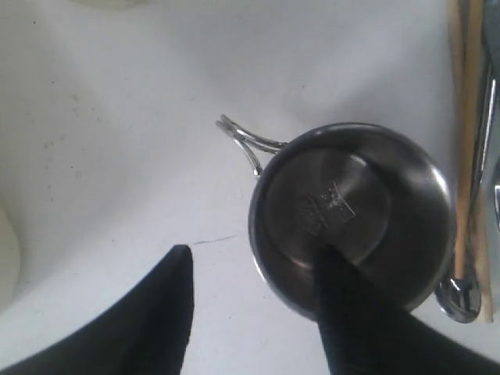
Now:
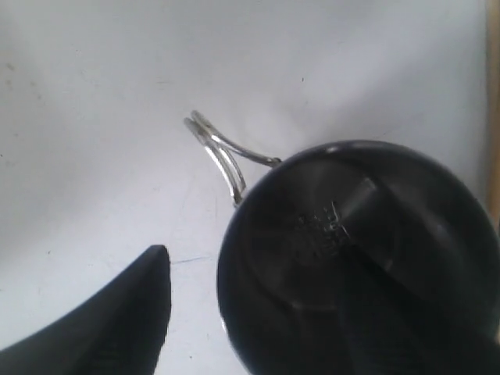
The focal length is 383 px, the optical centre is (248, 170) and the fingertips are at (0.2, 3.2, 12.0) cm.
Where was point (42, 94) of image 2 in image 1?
[100, 116]
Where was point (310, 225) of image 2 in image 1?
[318, 203]
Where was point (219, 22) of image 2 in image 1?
[236, 43]
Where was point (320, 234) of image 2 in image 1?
[327, 209]
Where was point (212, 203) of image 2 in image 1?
[238, 191]
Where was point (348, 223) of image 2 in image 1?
[349, 197]
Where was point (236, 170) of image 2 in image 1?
[256, 156]
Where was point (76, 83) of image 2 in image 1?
[126, 105]
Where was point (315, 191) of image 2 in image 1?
[320, 174]
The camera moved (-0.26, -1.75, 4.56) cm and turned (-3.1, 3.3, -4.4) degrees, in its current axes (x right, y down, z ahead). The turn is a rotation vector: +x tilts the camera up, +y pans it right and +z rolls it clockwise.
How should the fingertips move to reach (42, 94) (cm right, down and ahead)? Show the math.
In image 1: (100, 116)
Lens distortion: small
With the camera's turn undone = (100, 116) rotated by (3.1, -3.3, 4.4) degrees = (78, 81)
Parallax in x = 78 - 42 = 36 px
Pixels from centre = 78 - 248 = -170 px
Depth = (focal length * move right - pixels from centre * move ahead) / parallax = (383 * (-0.26) - (-170) * 4.56) / 36 = (-99.58 - (-775.2)) / 36 = 675.62 / 36 = 18.8 cm
Right of the camera = (x - centre x) * depth / focal length = (42 - 248) * 18.8 / 383 = -10.1 cm
Down from the camera = (y - centre y) * depth / focal length = (94 - 170) * 18.8 / 383 = -3.7 cm
Offset = (right, down, depth) - fingertips = (-10.1, -3.7, 18.8) - (0.2, 3.2, 12.0) = (-10.3, -6.9, 6.8) cm
If I closed now, would that point be between the fingertips? no
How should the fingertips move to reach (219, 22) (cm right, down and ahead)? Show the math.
In image 1: (236, 43)
Lens distortion: small
With the camera's turn undone = (236, 43) rotated by (3.1, -3.3, 4.4) degrees = (224, 18)
Parallax in x = 224 - 219 = 5 px, too small to triangulate
Depth by eye: about 19.4 cm
Right of the camera = (x - centre x) * depth / focal length = (219 - 248) * 19.4 / 383 = -1.5 cm
Down from the camera = (y - centre y) * depth / focal length = (22 - 170) * 19.4 / 383 = -7.5 cm
Offset = (right, down, depth) - fingertips = (-1.5, -7.5, 19.4) - (0.2, 3.2, 12.0) = (-1.7, -10.7, 7.4) cm
If I closed now, would that point be between the fingertips? no
